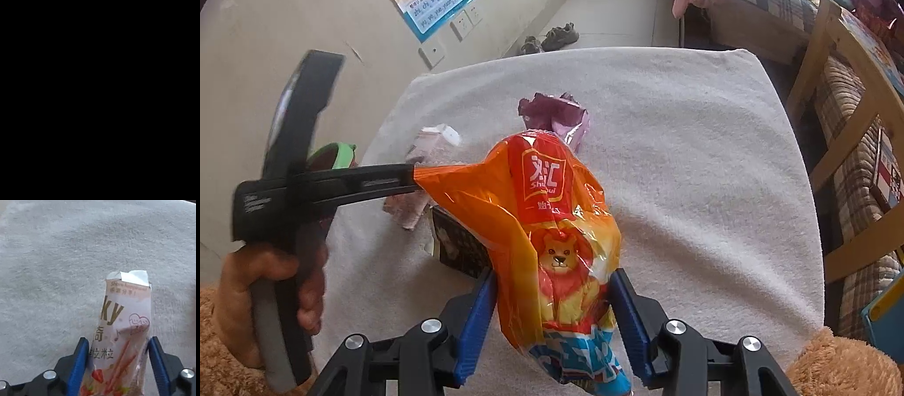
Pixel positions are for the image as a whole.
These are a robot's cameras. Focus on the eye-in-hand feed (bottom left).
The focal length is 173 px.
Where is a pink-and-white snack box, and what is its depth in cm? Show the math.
Location: (125, 307)
Edge pixels: (93, 339), (146, 344)
Apparent size = sqrt((146 - 93)^2 + (344 - 339)^2) = 53 px
Actual size ≈ 3.5 cm
Distance from the camera = focal length * actual size / apparent size = 173 * 3.5 / 53 = 11.4 cm
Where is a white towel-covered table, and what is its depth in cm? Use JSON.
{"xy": [92, 240], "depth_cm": 17.9}
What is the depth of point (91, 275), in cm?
16.6
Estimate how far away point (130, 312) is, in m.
0.11
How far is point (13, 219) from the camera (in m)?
0.18
